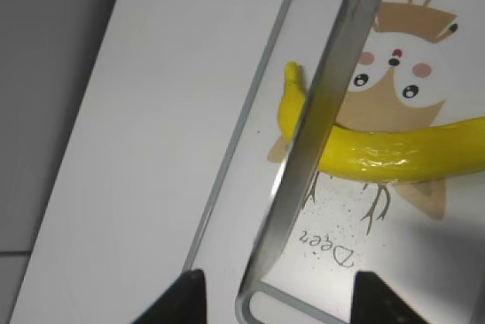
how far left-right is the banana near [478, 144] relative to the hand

Right: 5.0 in.

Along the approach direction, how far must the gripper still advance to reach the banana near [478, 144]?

6.6 in.

